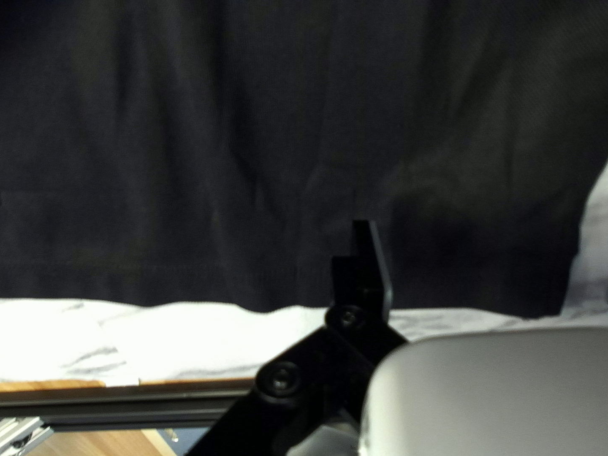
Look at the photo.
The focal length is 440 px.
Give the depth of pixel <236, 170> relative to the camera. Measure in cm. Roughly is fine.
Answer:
Approximately 16cm.
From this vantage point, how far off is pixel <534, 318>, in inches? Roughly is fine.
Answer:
The camera is 8in from pixel <534, 318>.
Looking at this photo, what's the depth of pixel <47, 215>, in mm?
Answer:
The depth is 189mm.
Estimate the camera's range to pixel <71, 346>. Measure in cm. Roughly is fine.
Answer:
Somewhere near 26cm.
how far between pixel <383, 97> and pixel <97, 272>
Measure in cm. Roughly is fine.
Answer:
15cm
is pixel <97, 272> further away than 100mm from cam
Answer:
Yes.
